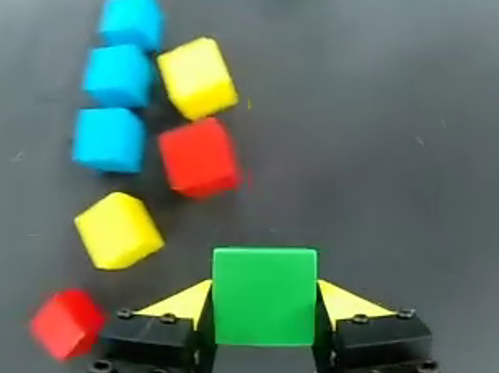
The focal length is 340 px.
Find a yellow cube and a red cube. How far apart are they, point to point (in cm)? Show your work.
Yellow cube: pixel (194, 74), depth ≈ 18.1 cm
Red cube: pixel (199, 157), depth ≈ 17.0 cm
Gap in the image plane ≈ 4.6 cm
Depth gap = 18.1 − 17.0 = 1.1 cm
Total distance = √(gap in the image plane² + depth gap²) = √(4.6² + 1.1²) = 4.7 cm
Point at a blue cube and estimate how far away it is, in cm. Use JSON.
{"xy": [108, 132], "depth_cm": 17.6}
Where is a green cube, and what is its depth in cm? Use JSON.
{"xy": [264, 287], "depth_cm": 9.5}
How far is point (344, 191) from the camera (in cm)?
19.0
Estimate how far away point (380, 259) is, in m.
0.178
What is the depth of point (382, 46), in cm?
21.3
